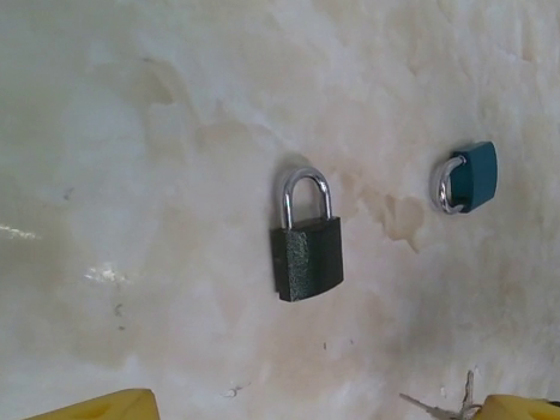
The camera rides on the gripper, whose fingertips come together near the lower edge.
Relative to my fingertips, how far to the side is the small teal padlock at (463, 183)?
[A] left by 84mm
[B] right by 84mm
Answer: [B] right by 84mm
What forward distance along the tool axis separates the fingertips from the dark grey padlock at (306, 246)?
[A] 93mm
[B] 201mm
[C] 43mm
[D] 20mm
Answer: [A] 93mm
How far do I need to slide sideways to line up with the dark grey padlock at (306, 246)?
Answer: Left by 5mm
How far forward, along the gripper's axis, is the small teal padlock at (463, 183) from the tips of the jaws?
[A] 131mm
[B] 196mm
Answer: [B] 196mm
